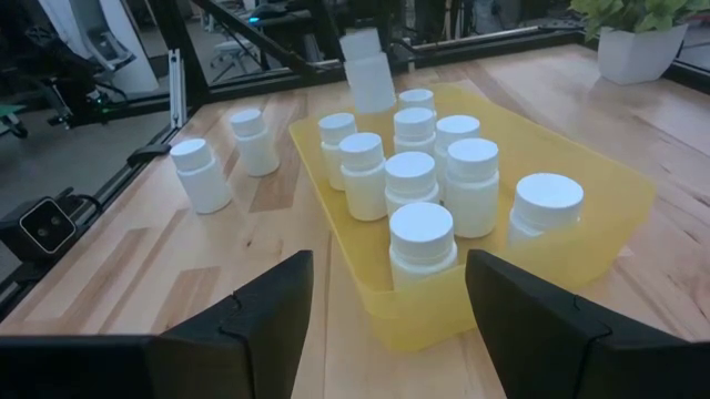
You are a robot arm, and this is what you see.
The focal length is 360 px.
Looking at the image, does the yellow basket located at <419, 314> sit to the right of the end effector? (yes/no)
Yes

How far is the bottle located at <472, 162> in front of your fingers, counting only the direction they point? No need to be exact.
It's 148 mm.

Along the approach direction, how far must the gripper still advance to reach the yellow basket? No need to be exact.
Roughly 64 mm.

Is it a move to the right to line the TCP up with the bottle located at <472, 162>? (yes/no)
Yes

Should the arm shift up or down, in the image from its camera, to be aimed at the yellow basket?
Go down.

